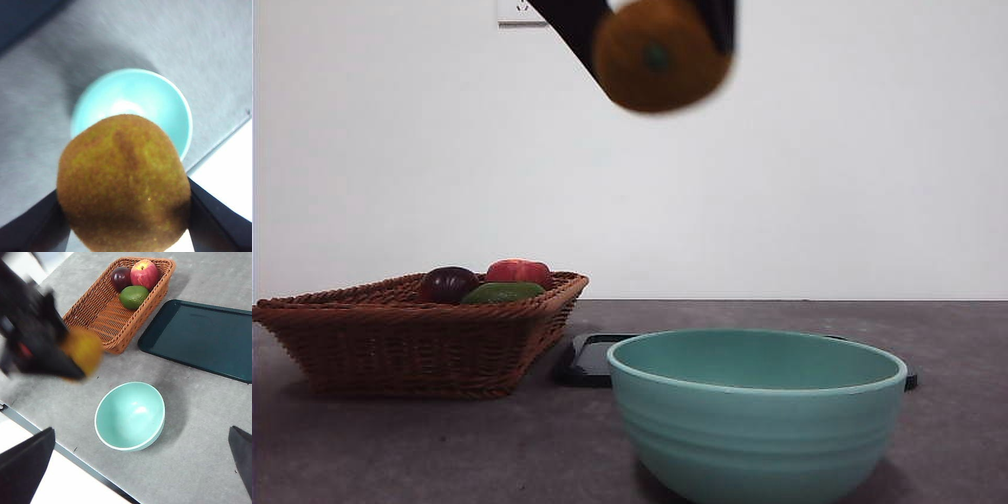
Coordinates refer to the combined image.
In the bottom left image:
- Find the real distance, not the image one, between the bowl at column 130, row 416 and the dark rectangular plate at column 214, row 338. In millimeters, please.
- ~228 mm
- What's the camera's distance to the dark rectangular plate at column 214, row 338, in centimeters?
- ~46.8 cm
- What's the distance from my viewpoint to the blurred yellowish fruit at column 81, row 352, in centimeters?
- ~27.0 cm
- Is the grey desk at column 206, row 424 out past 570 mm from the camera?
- No
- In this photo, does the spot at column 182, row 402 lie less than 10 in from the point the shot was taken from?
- No
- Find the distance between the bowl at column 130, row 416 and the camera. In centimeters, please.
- ~44.0 cm
